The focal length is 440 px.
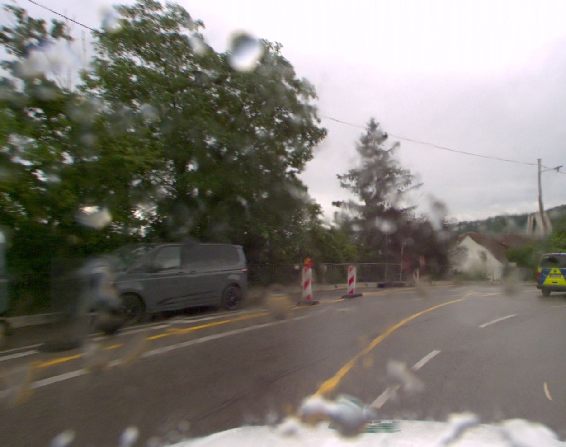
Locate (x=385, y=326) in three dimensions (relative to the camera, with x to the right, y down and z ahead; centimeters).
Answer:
(234, 226, 945)

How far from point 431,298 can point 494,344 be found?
8690 millimetres

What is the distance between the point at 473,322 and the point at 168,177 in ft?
59.2

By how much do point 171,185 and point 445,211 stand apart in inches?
658

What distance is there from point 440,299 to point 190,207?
382 inches

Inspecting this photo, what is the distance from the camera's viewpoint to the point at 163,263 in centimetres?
1245

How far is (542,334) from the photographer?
806 centimetres

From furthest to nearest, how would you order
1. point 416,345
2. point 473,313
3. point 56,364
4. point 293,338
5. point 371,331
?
point 473,313 → point 371,331 → point 293,338 → point 416,345 → point 56,364

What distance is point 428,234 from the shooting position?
92.6ft

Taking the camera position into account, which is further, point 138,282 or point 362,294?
point 362,294

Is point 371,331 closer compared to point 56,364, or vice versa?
point 56,364

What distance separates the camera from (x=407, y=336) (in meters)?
8.13

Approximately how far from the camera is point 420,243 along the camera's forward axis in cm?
2647

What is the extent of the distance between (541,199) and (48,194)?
30144mm

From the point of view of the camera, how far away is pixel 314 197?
23.8m

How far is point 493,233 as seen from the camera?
55.4 m

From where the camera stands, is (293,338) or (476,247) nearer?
(293,338)

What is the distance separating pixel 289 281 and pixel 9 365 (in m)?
15.2

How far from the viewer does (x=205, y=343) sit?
8.15 m

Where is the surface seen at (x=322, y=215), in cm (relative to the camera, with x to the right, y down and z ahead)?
(234, -42, 2456)

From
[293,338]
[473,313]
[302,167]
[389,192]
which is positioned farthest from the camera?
[389,192]

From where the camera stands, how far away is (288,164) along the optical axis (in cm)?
2166

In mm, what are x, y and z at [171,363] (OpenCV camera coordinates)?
(-1571, 2035, 6667)
